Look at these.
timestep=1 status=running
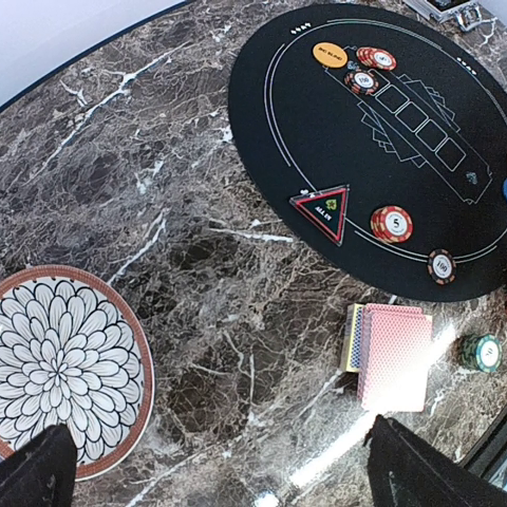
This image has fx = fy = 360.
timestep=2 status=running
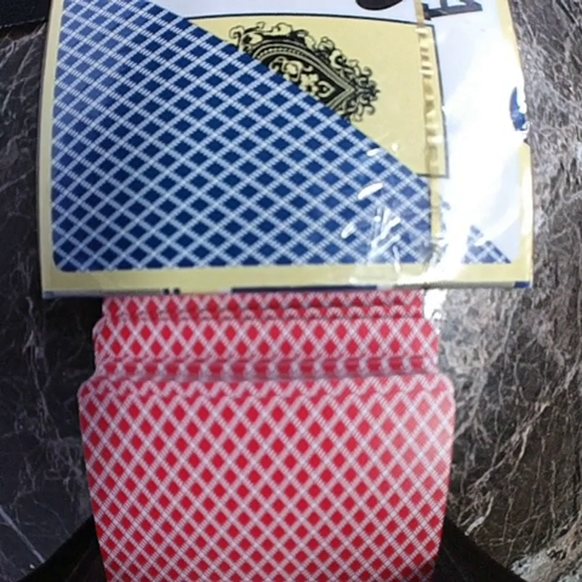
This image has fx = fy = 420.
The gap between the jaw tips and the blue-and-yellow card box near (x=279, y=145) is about 8.3cm.
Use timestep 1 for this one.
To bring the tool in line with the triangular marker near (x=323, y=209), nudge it right.
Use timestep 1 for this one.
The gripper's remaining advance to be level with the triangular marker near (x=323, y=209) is 29.5cm.
